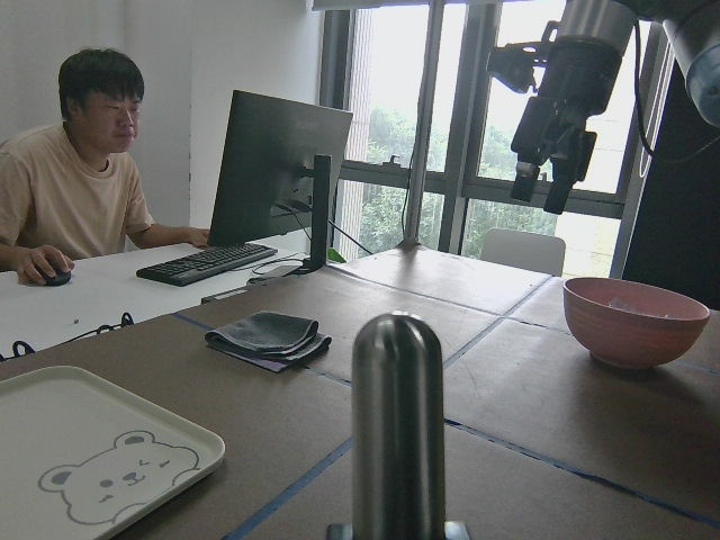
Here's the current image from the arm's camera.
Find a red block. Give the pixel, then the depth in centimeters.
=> I can't answer that: there isn't a red block in the photo.
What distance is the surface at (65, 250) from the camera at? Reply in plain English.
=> It's roughly 153.2 centimeters from the lens.
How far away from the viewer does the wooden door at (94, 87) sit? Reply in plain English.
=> I don't see any wooden door in this image.
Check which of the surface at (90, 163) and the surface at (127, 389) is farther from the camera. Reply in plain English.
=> The more distant is the surface at (90, 163).
